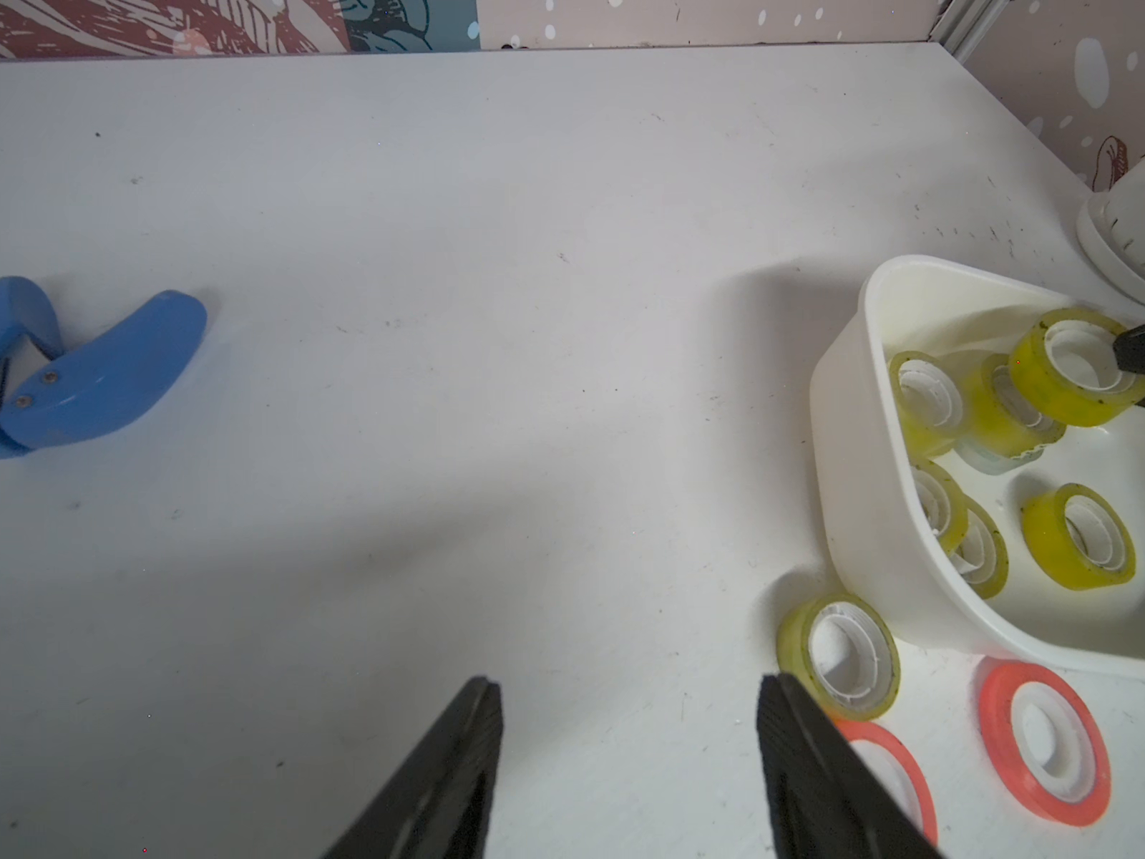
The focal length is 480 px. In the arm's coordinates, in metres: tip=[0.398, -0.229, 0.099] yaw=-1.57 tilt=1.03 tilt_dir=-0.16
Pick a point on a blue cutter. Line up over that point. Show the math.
Blue cutter: pixel (100, 386)
Spot straight below the gripper: (569, 706)
Error right in the image ~ -0.162 m
Error up in the image ~ 0.084 m
Image right, in the arm's axes = (cos(yaw), sin(yaw)) = (cos(-1.57), sin(-1.57)) = (0.001, -1.000)
Image up, in the arm's axes = (-sin(yaw), cos(yaw)) = (1.000, 0.001)
Move = error right * image right + error up * image up = -0.162 * (0.001, -1.000) + 0.084 * (1.000, 0.001) = (0.084, 0.162) m
Goal = tip + move = (0.398, -0.229) + (0.084, 0.162) = (0.482, -0.067) m
Distance to move = sqrt(0.084**2 + 0.162**2) = 0.182 m
Already lined up (within 0.02 m)? 0.182 >= 0.02, so no
